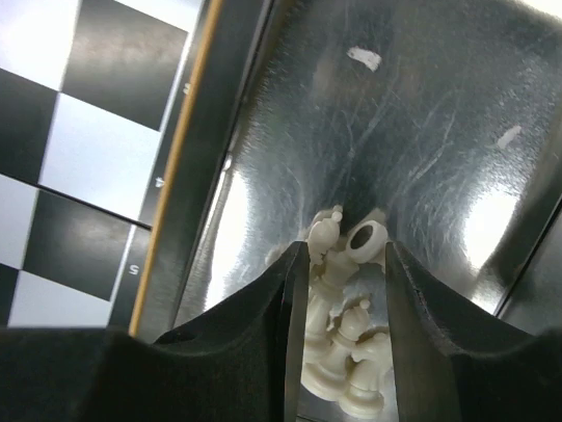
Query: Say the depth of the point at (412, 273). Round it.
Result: around 11 centimeters
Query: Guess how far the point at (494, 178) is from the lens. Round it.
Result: around 15 centimeters
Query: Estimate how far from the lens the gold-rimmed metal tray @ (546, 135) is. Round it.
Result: around 14 centimeters
